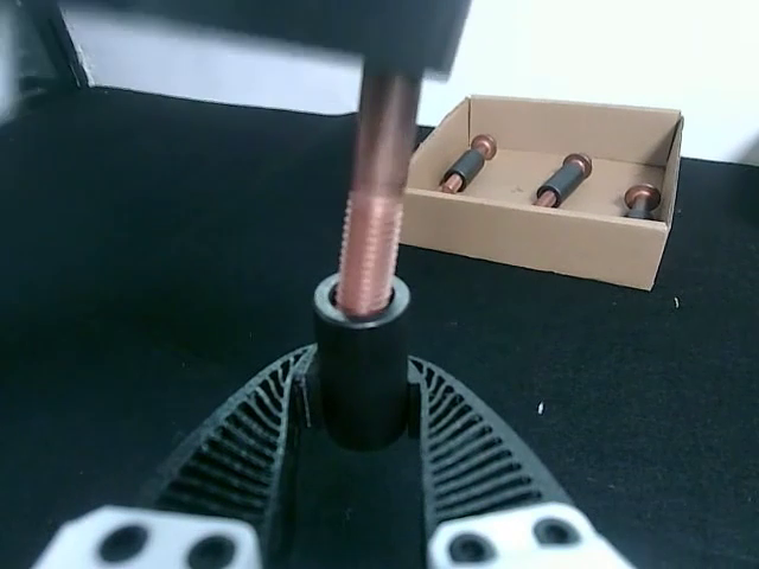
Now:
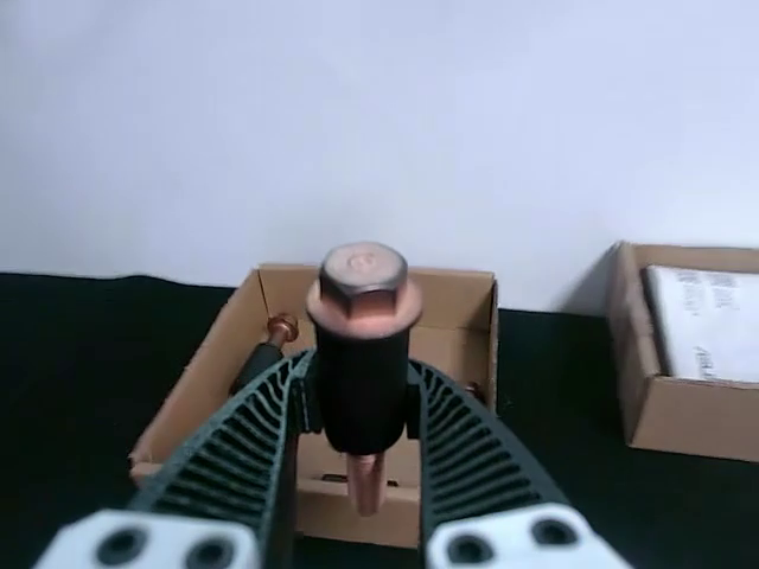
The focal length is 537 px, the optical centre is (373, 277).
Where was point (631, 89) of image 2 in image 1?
out of view
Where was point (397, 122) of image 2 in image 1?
out of view
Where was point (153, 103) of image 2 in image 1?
out of view
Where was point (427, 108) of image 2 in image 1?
out of view
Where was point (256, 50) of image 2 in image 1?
out of view
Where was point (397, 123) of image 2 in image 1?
out of view
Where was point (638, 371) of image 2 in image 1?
out of view
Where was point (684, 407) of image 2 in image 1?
out of view
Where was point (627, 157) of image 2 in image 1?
out of view
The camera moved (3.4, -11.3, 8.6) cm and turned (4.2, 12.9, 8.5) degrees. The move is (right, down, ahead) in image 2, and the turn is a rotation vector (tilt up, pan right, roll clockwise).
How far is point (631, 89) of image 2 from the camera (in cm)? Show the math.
Same point in image 1: out of view, so can't triangulate
Estimated depth ≈ 29.7 cm
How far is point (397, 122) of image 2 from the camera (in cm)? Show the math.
Same point in image 1: out of view, so can't triangulate
Estimated depth ≈ 33.7 cm
